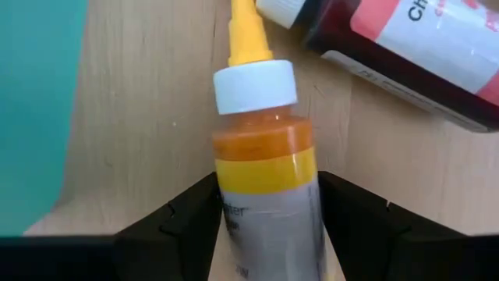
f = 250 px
* **the cap at pixel x=286, y=12 or the yellow plastic squeeze bottle at pixel x=263, y=143 closer to end-of-arm tool:** the yellow plastic squeeze bottle
* **the red squeeze bottle at pixel x=418, y=45 left-right offset from the gripper axis:** right by 38 millimetres
* **hand-cam up/down offset from the tool axis to the red squeeze bottle at pixel x=418, y=45:** up by 55 millimetres
